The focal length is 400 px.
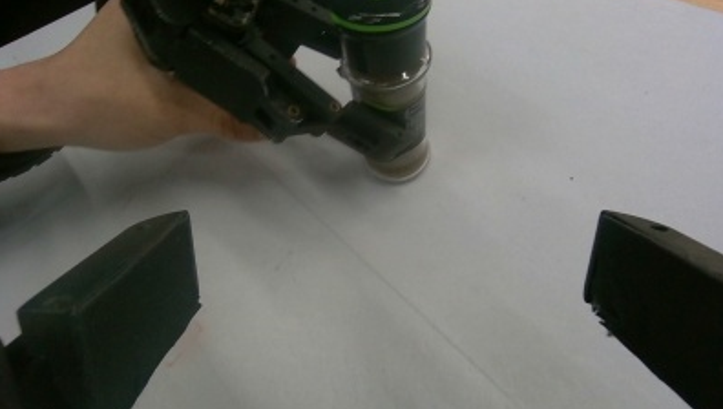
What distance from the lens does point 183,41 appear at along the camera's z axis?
0.471 ft

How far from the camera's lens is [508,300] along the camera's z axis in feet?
0.632

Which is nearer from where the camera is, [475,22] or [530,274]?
[530,274]

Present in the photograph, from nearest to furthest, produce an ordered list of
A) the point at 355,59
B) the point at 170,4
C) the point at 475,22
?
1. the point at 170,4
2. the point at 355,59
3. the point at 475,22

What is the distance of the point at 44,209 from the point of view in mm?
263

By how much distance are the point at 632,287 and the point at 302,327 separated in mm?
152

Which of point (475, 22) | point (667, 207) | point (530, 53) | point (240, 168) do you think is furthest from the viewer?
point (475, 22)

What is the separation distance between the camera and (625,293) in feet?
0.272

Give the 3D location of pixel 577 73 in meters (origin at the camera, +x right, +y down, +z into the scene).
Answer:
(0.144, -0.087, 0.265)

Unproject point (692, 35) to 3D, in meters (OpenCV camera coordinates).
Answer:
(0.223, -0.114, 0.269)

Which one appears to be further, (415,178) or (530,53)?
(530,53)

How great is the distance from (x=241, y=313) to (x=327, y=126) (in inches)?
4.22

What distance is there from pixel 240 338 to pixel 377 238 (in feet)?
0.288

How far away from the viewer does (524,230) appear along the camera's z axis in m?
0.210

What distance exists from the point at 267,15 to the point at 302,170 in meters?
0.094

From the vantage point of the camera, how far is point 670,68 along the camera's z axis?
256 millimetres

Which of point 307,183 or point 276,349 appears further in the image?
point 307,183

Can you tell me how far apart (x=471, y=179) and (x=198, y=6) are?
163 millimetres

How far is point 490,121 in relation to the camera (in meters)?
0.253

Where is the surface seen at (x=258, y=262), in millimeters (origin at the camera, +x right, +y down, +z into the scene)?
(-58, 32, 221)

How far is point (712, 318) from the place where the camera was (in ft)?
0.216

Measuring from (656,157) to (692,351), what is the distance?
7.64 inches

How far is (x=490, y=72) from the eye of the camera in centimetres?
27.7
